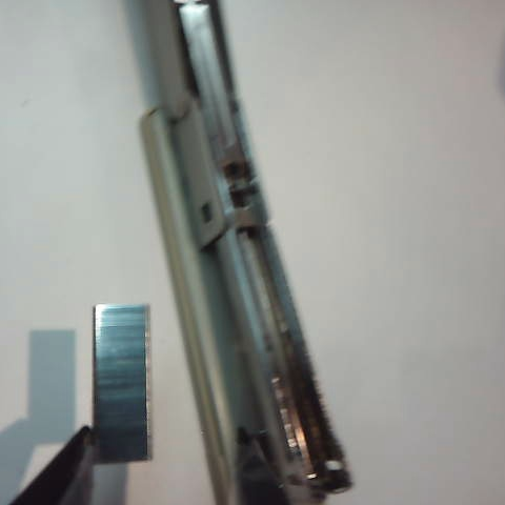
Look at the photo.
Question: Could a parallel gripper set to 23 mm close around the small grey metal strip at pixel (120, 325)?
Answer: yep

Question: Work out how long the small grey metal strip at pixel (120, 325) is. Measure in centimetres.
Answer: 3.4 cm

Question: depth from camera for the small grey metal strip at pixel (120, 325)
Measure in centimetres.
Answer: 11.2 cm

